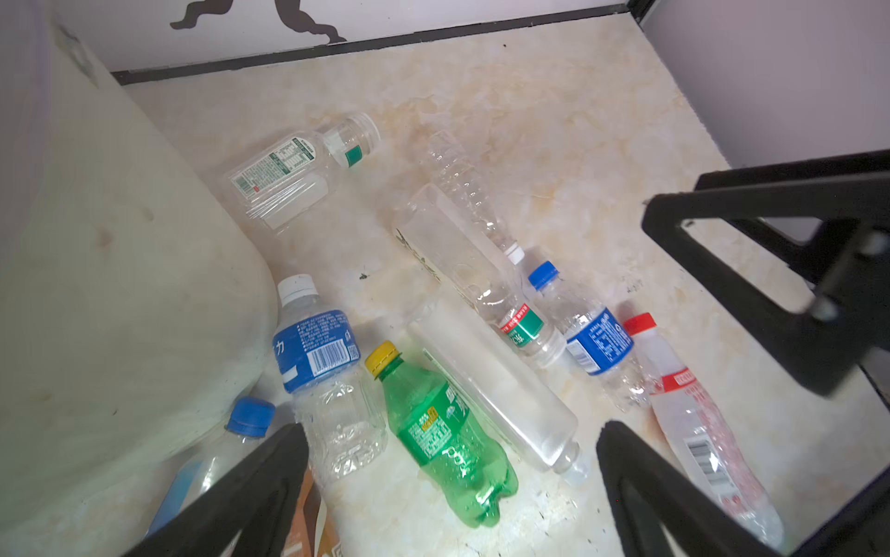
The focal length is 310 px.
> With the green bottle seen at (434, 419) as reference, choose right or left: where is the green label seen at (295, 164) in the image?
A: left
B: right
A
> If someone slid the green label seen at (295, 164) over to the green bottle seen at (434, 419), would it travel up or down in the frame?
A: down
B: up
A
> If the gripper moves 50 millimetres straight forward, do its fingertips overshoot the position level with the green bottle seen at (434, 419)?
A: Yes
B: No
B
